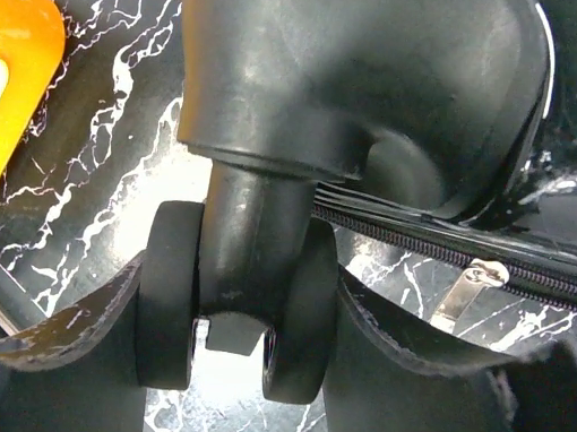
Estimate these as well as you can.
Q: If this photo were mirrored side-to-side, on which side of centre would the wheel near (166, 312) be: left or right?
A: Right.
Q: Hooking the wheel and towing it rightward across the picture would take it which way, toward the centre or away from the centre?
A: Toward the centre.
